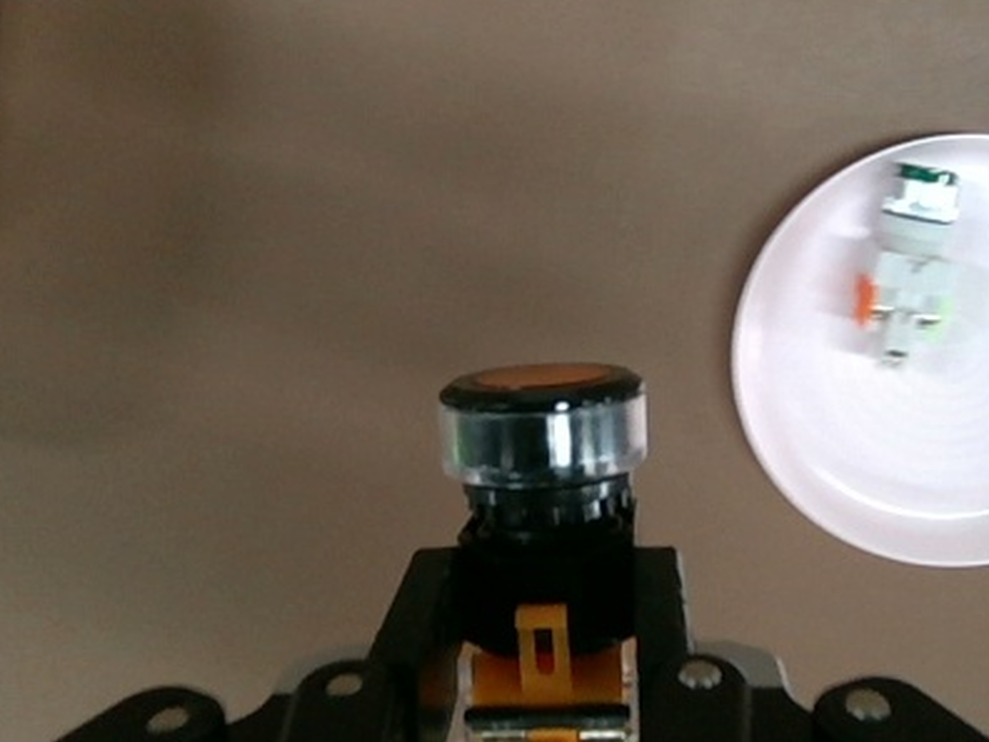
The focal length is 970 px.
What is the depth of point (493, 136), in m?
0.42
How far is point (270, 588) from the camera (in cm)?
46.1
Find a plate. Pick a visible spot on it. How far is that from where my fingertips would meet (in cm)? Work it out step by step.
Where the fingertips would meet: pixel (543, 600), depth ≈ 16.4 cm
Plate: pixel (977, 455), depth ≈ 41.9 cm
Forward = object depth − fingertip depth = 41.9 − 16.4 = 25.5 cm
Right of the fingertips ≈ 17.2 cm
Down from the fingertips ≈ 3.0 cm
Distance = √(forward² + right² + down²) = √(25.5² + 17.2² + 3.0²) = 30.9 cm
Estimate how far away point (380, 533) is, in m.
0.45
